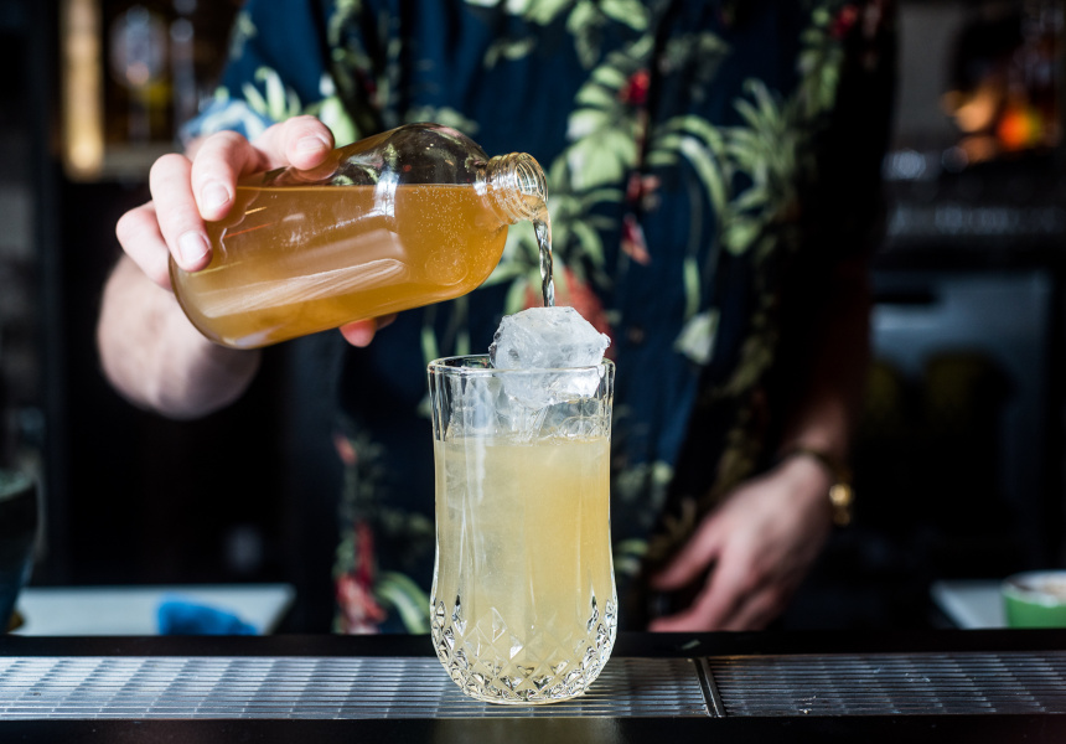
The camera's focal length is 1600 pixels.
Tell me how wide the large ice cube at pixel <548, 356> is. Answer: 1.8 inches
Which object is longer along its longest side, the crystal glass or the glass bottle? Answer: the glass bottle
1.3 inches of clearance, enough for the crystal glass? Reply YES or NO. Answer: NO
